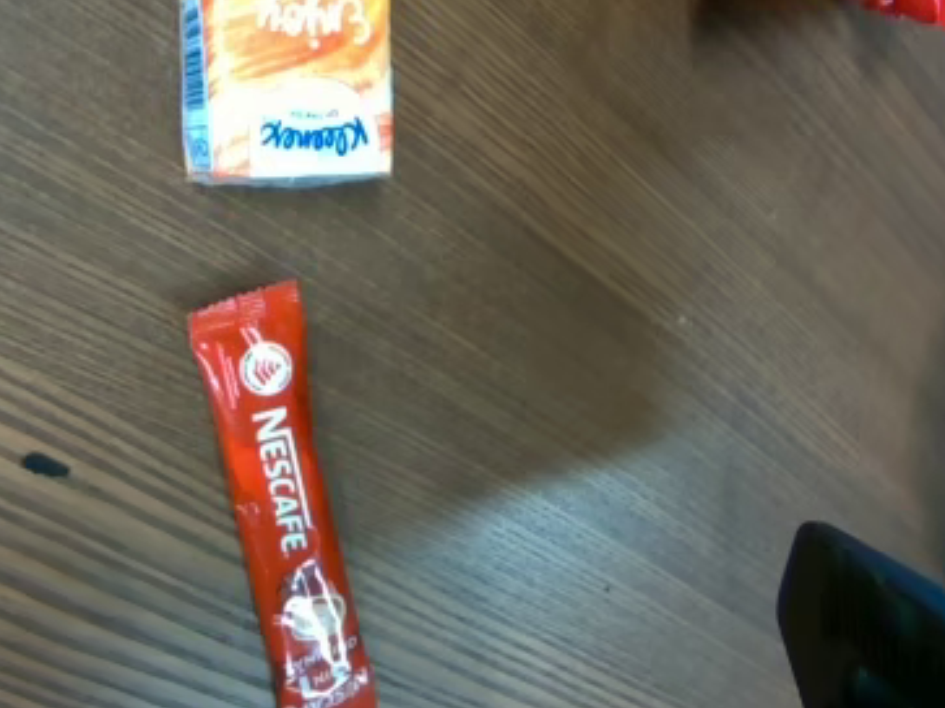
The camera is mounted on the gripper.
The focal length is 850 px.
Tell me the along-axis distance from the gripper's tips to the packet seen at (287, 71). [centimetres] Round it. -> 14
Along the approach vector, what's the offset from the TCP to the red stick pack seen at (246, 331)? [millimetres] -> 136
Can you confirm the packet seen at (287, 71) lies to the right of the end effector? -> no
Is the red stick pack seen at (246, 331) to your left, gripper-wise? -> yes
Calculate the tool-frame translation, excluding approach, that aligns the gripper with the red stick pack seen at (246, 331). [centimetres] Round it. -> left by 3, then down by 5
